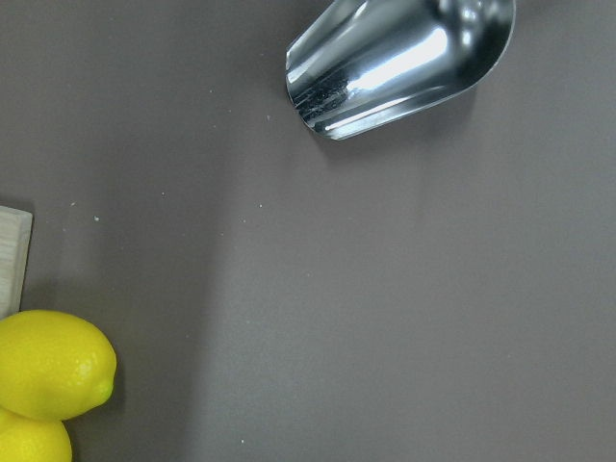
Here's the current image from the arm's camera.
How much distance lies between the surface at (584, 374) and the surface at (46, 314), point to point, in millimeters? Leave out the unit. 396
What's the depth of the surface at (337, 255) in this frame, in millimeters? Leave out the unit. 329
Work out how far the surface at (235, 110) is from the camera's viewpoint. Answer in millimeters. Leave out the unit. 317
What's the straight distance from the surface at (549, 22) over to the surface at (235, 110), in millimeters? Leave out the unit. 230
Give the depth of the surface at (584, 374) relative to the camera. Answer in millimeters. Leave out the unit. 342
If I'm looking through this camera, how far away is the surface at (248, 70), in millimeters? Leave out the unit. 314
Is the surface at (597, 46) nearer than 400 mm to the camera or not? Yes
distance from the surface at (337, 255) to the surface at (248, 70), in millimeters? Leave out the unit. 147
